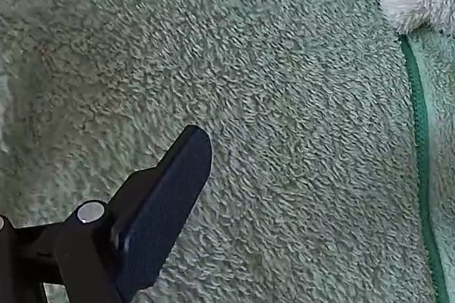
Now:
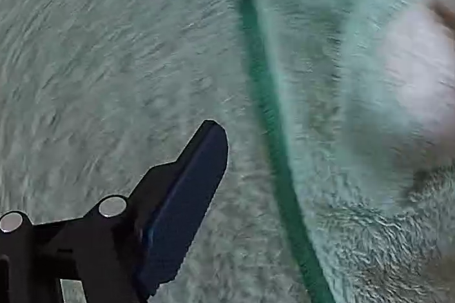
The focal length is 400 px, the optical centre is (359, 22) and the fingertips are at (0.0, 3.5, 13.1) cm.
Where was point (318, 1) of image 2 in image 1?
[452, 57]
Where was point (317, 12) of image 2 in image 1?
[452, 65]
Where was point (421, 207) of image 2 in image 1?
out of view
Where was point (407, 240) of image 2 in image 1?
out of view
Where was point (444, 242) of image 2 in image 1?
out of view
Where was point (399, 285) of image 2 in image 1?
out of view
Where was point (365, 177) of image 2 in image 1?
out of view
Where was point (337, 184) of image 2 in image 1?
out of view
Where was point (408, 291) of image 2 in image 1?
out of view
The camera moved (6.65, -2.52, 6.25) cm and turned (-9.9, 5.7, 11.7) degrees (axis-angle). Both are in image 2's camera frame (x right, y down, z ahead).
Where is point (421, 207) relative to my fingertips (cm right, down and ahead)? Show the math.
Match in image 1: out of view, so can't triangulate
Depth by eye ≈ 19.8 cm
Right of the camera ≈ 3.4 cm
Down from the camera ≈ 10.0 cm
Offset = (right, down, depth) - fingertips = (3.4, 10.0, 19.8) - (0.0, 3.5, 13.1) = (3.4, 6.5, 6.7) cm
Between the fingers? no
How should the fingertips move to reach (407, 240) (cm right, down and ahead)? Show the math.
Match in image 1: out of view, so can't triangulate
Depth by eye ≈ 18.3 cm
Right of the camera ≈ 2.5 cm
Down from the camera ≈ 11.2 cm
Offset = (right, down, depth) - fingertips = (2.5, 11.2, 18.3) - (0.0, 3.5, 13.1) = (2.5, 7.7, 5.2) cm
Between the fingers? no
